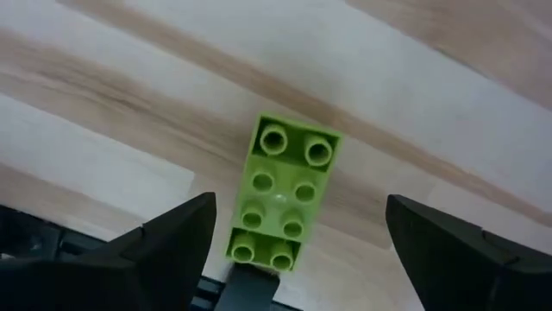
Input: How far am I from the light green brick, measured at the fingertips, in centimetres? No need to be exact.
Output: My estimate: 1 centimetre.
